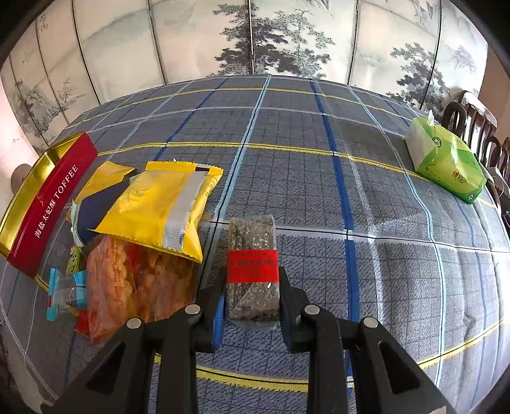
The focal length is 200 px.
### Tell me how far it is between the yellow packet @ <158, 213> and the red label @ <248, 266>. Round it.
6 cm

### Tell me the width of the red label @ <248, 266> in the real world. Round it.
2 cm

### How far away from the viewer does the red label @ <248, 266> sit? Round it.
10 cm

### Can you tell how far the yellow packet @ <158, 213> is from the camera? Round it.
11 cm

